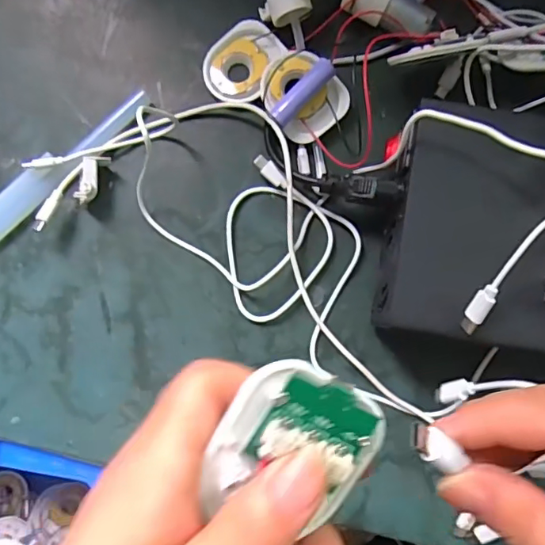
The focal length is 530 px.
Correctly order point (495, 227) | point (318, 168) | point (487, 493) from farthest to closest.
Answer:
point (318, 168), point (495, 227), point (487, 493)

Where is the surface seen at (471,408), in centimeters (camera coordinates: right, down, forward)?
(6.0, 4.1, 16.1)

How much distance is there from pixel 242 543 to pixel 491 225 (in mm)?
211

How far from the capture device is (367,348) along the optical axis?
353 mm

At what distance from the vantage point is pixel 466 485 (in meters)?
0.156

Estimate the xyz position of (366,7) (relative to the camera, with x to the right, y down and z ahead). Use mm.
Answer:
(61, -173, 345)

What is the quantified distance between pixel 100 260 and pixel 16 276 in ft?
0.201

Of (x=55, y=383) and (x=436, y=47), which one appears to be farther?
(x=55, y=383)

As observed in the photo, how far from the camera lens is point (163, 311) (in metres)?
0.360

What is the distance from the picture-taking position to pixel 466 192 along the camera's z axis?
0.280 m

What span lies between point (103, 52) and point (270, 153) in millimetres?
141

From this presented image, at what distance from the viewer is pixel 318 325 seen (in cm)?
35.0

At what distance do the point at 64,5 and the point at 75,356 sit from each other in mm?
245

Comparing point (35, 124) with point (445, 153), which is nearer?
point (445, 153)

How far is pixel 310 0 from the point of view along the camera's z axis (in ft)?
1.145

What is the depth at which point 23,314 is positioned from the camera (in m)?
0.361

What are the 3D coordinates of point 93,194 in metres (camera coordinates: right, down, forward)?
(-0.117, -0.051, 0.347)

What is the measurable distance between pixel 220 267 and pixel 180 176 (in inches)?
2.77

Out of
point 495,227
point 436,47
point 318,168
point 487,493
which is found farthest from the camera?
point 318,168

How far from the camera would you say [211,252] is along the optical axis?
1.178 ft

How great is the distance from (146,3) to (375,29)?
0.162 metres

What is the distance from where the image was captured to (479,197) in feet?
0.915

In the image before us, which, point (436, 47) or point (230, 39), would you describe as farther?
point (230, 39)
